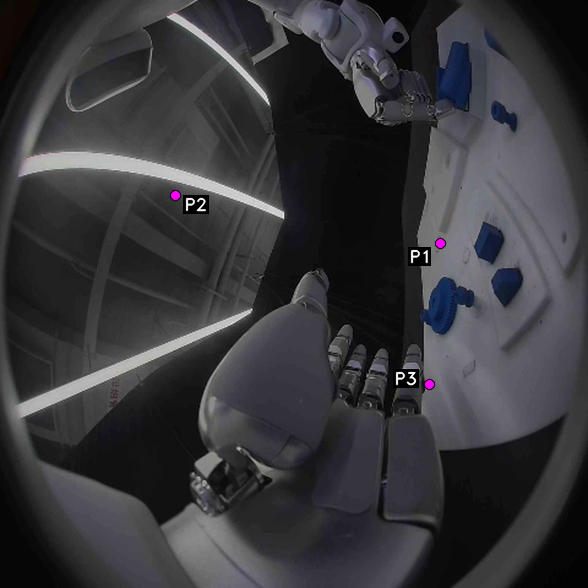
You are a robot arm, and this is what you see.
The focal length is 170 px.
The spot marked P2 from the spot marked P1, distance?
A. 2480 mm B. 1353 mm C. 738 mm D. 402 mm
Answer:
A.
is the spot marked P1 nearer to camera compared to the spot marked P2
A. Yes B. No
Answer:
A.
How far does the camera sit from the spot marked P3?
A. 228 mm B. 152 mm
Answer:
B.
